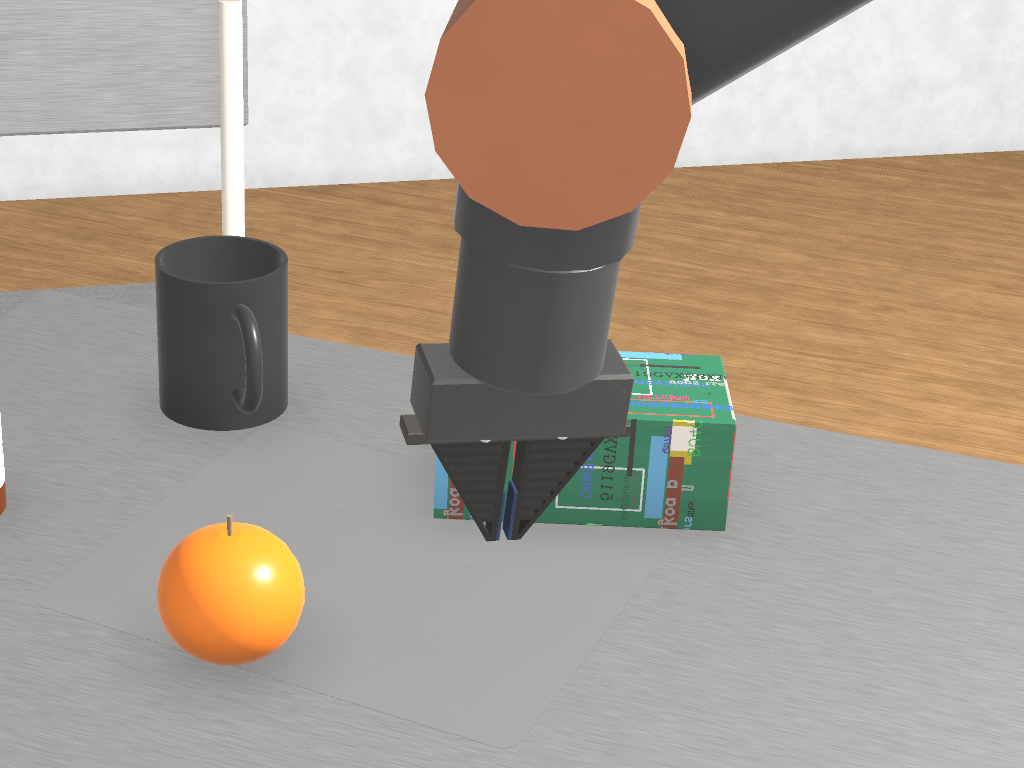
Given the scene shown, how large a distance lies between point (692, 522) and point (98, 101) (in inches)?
55.53

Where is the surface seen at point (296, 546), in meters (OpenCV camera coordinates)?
(-0.115, 0.087, 1.017)

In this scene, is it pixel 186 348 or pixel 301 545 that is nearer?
pixel 301 545

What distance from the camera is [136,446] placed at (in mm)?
1113

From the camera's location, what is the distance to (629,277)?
12.225 feet

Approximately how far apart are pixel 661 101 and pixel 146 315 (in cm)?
67.3

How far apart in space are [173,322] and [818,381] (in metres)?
2.331

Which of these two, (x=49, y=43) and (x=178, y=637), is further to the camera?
(x=49, y=43)

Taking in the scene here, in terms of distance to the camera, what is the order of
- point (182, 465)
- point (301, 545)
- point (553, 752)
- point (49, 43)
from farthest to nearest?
1. point (49, 43)
2. point (182, 465)
3. point (301, 545)
4. point (553, 752)

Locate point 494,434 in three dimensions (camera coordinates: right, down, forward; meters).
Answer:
(-0.007, 0.021, 0.800)

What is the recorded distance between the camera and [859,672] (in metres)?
0.934

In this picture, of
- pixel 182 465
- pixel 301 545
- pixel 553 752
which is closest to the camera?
pixel 553 752

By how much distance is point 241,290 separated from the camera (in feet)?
3.611

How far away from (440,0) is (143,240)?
0.821 meters

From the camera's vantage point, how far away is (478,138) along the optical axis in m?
0.699

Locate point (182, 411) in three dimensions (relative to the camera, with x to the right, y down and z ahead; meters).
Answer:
(-0.197, 0.016, 1.136)

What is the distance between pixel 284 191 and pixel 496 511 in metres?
3.312

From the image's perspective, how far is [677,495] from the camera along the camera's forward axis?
1044 millimetres

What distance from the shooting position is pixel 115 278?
359.6cm

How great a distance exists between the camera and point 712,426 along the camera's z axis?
1.026m

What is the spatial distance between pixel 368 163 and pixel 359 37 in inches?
11.05

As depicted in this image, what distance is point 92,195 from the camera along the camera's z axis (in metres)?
3.993

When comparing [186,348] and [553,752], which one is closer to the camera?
[553,752]
